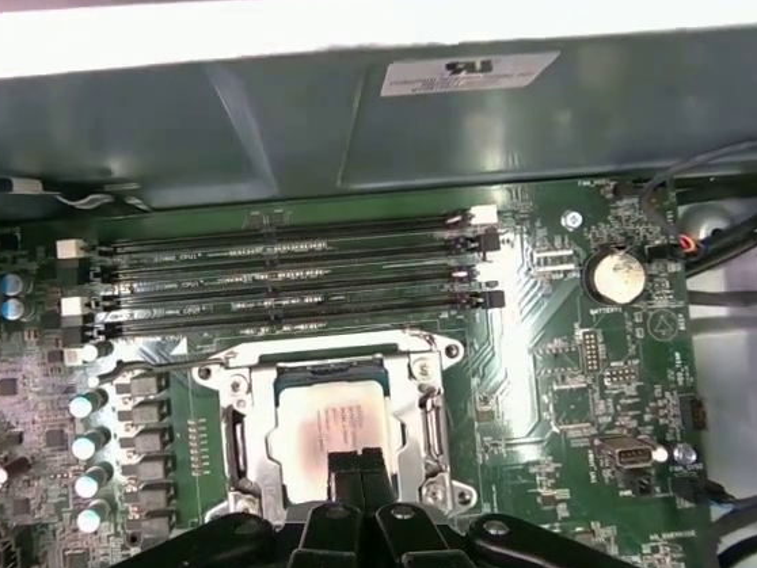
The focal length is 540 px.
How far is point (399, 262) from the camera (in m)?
0.205
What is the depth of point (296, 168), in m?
0.165
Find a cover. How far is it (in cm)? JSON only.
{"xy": [328, 370], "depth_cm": 20.0}
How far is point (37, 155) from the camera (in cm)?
13.9
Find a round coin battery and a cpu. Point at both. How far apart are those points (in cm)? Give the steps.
Round coin battery: pixel (612, 277), depth ~ 20.4 cm
Cpu: pixel (318, 423), depth ~ 19.6 cm
Gap across the image ~ 12.4 cm
Depth gap = 20.4 - 19.6 = 0.8 cm
Distance = sqrt(gap across the image**2 + depth gap**2) = sqrt(12.4**2 + 0.8**2) = 12.4 cm
